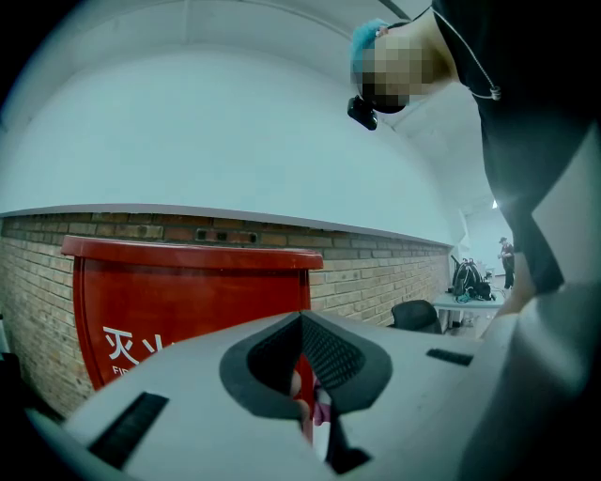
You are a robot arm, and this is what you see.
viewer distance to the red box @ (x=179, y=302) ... 11.2 centimetres
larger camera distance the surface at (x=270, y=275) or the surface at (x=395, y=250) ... the surface at (x=395, y=250)
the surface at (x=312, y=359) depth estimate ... 8.7 centimetres
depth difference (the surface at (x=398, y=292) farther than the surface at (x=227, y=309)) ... 77.3 centimetres
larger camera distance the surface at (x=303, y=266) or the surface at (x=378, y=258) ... the surface at (x=378, y=258)
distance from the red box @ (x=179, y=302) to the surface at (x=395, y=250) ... 117.7 centimetres
